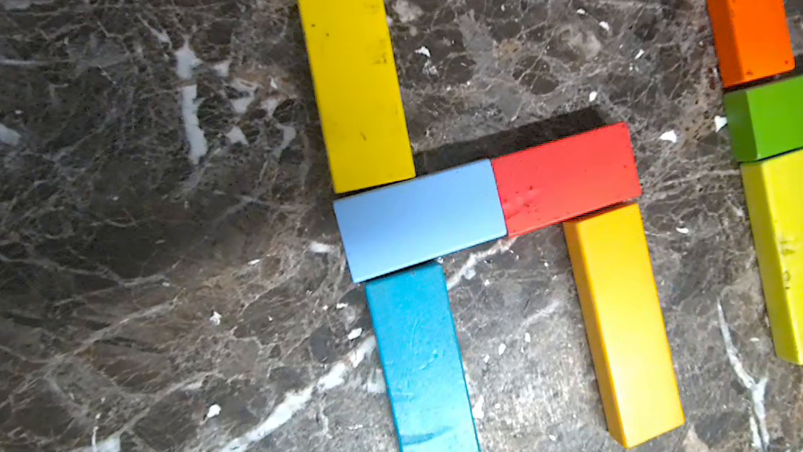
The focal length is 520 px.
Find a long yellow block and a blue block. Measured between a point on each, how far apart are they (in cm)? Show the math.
Long yellow block: pixel (621, 315), depth ≈ 21.3 cm
Blue block: pixel (413, 328), depth ≈ 19.2 cm
Offset across the image ≈ 8.2 cm
Depth offset = 21.3 - 19.2 = 2.1 cm
Straight-line distance = √(offset across the image² + depth offset²) = √(8.2² + 2.1²) = 8.5 cm
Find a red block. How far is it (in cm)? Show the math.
Location: (574, 176)
Edges: (556, 141), (578, 216)
Apparent size = √((578 - 556)² + (216 - 141)²) = 78 px
Real size ≈ 2.9 cm
Distance = focal length × real size / apparent size = 520 × 2.9 / 78 = 19.3 cm
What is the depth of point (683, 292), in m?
0.24
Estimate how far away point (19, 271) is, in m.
0.17
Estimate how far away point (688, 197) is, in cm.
24.0
